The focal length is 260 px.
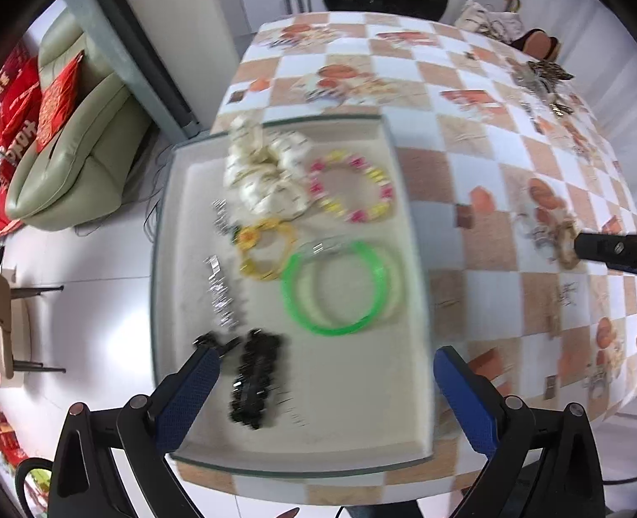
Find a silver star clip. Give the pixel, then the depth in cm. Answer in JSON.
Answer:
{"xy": [220, 293], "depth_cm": 19.8}

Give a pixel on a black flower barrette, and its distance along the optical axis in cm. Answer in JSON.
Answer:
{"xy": [256, 379], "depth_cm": 17.5}

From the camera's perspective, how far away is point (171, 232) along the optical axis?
0.692ft

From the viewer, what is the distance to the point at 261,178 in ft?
0.668

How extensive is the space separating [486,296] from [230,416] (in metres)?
0.241

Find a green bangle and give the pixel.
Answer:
(342, 287)

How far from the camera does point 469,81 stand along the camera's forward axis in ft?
0.877

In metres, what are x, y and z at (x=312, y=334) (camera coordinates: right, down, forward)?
(-0.005, 0.057, 0.191)

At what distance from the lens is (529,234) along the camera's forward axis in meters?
0.203

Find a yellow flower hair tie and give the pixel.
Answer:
(265, 248)

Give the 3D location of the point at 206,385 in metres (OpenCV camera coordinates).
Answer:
(-0.047, 0.052, 0.091)

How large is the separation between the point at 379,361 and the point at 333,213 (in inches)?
4.98

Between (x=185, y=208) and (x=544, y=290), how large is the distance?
14.74 inches

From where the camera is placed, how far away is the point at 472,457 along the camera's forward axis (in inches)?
5.86

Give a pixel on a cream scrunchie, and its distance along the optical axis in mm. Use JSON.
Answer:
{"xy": [265, 176], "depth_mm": 206}

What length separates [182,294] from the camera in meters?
0.207

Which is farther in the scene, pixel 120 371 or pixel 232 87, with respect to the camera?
pixel 120 371

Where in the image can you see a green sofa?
[76,146]

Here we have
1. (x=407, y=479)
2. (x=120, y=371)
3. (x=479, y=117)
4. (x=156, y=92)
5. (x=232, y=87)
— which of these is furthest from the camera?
(x=120, y=371)

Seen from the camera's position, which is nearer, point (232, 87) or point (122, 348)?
point (232, 87)

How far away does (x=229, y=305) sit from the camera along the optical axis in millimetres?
197

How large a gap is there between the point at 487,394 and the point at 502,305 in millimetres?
167

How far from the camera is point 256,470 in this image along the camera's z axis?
141 mm
